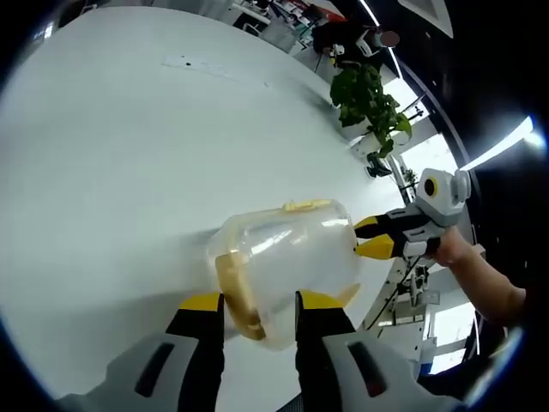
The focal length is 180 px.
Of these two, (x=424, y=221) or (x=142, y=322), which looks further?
(x=424, y=221)

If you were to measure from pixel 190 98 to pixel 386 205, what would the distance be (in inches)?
32.73

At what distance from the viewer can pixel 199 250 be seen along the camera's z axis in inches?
6.43

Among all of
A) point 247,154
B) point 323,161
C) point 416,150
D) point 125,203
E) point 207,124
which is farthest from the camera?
point 416,150

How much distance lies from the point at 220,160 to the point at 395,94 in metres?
5.65

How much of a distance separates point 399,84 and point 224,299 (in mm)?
5864

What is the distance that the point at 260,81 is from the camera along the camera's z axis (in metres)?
0.37

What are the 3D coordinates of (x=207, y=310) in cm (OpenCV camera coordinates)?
(-3.3, 5.4, 8.1)

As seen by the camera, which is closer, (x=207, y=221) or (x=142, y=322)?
(x=142, y=322)

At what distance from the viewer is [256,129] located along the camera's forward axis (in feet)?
0.93

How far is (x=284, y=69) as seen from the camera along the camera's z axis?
1.767ft

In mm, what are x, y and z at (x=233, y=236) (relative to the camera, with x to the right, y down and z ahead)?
(-22, 18, 113)

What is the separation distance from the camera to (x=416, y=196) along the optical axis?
21.6 centimetres

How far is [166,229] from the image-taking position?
149 mm

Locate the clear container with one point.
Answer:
(288,266)

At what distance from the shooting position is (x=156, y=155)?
16.3 cm

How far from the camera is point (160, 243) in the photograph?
14.1 cm

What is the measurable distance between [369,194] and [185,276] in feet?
1.99
